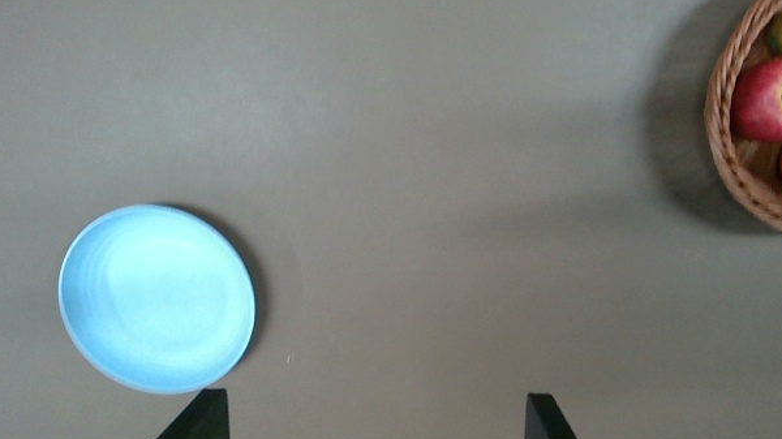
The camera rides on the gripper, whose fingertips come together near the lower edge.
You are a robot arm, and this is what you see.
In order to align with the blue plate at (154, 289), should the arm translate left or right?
left
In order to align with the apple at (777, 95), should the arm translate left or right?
right
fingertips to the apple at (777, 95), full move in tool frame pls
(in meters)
right: 0.314 m / up: 0.152 m / forward: 0.264 m
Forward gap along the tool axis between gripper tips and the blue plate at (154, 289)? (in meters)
0.357 m
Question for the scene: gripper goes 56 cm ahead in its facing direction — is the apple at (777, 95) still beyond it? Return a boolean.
false
